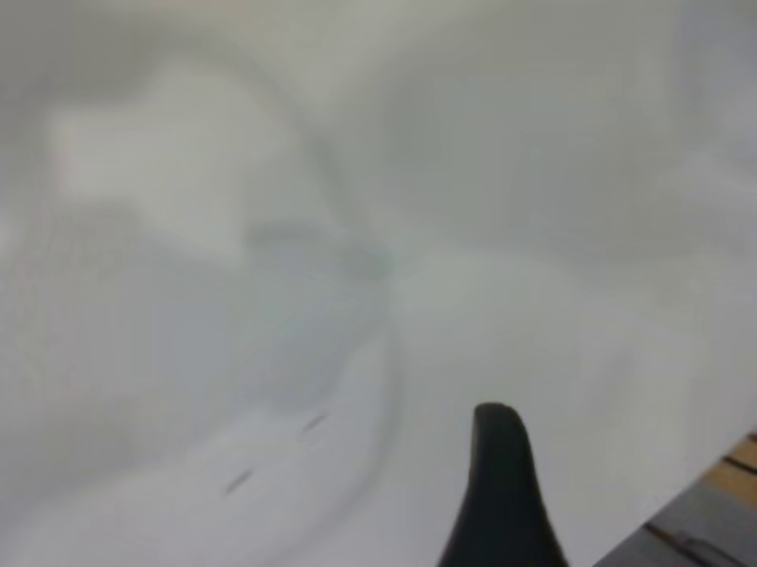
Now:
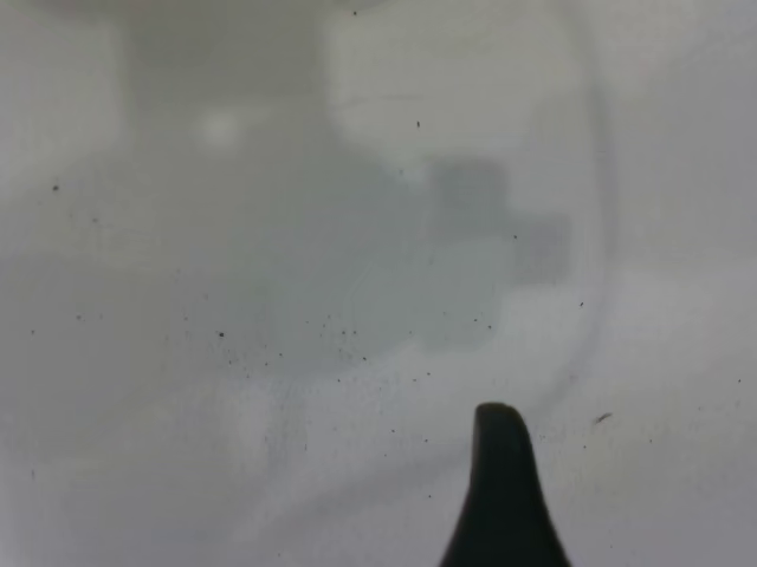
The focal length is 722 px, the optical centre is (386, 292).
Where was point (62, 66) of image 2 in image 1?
out of view
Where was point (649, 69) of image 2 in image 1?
[204, 30]
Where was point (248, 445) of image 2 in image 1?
out of view
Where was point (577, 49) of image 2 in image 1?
[101, 23]
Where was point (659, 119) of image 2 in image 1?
[239, 86]
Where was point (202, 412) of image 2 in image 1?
out of view
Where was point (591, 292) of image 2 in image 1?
[237, 293]
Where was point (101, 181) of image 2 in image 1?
out of view
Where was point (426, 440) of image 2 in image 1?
[95, 520]
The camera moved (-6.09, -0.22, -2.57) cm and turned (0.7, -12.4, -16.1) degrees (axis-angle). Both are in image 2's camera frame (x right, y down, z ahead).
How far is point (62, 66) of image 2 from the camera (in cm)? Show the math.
Match in image 1: out of view, so can't triangulate
Depth by eye ≈ 17.1 cm
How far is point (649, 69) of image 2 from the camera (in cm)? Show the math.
Match in image 1: (204, 30)
Lens distortion: small
Without the rotation = (204, 30) rotated by (-0.7, 12.4, 16.1) degrees = (438, 27)
Shift in x = 438 - 649 = -211 px
Pixels from centre = 438 - 386 = 52 px
Depth = (focal length * move right - pixels from centre * move ahead) / shift = (722 * (-6.09) - 52 * (-2.57)) / (-211) = (-4396.98 - (-133.64)) / (-211) = -4263.34 / (-211) = 20.2 cm
